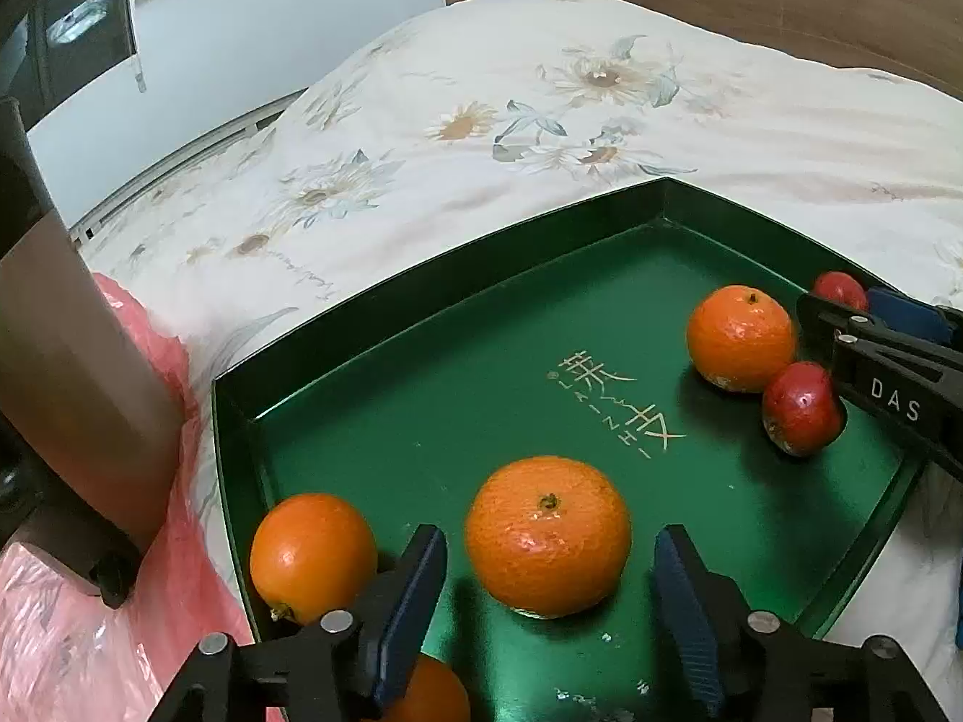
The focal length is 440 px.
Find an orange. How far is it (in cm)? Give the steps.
Location: (546, 524)
Edge pixels: (471, 506), (623, 565)
Size in pixels = √((623 − 471)² + (565 − 506)²) = 163 px
Actual size ≈ 4.1 cm
Depth = focal length × actual size / size in pixels = 440 × 4.1 / 163 = 11.1 cm
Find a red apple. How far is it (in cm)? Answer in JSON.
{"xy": [803, 413], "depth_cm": 13.2}
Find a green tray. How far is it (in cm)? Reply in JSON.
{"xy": [498, 352], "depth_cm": 19.9}
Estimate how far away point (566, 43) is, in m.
0.457
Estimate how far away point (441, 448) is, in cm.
16.6
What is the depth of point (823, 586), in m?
0.115
